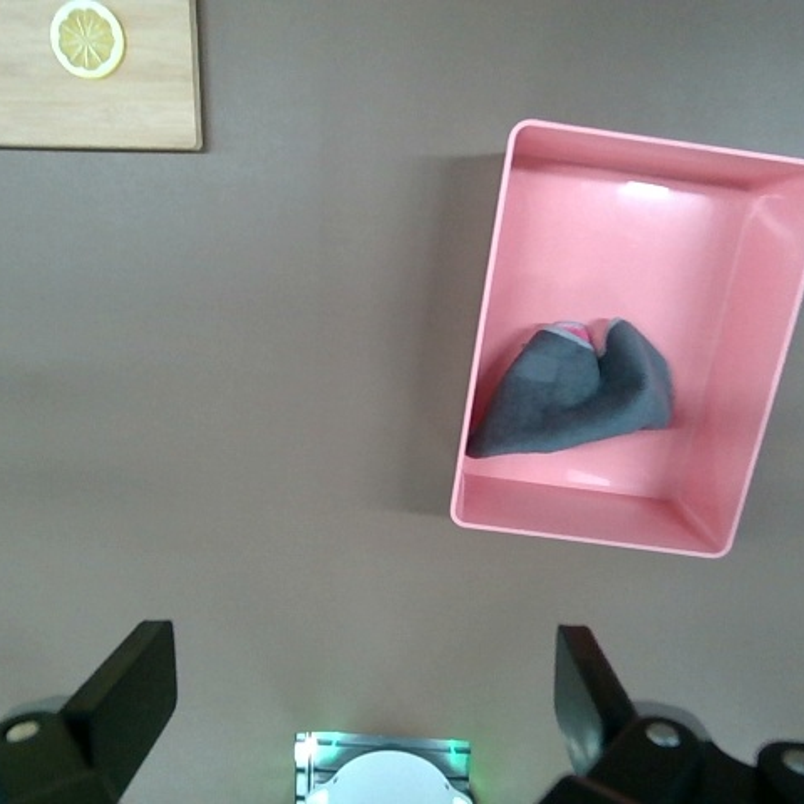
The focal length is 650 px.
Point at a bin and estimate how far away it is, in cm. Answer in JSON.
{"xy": [771, 369], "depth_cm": 50.6}
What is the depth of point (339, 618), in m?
0.679
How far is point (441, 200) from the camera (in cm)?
57.1
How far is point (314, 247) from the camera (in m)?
0.583
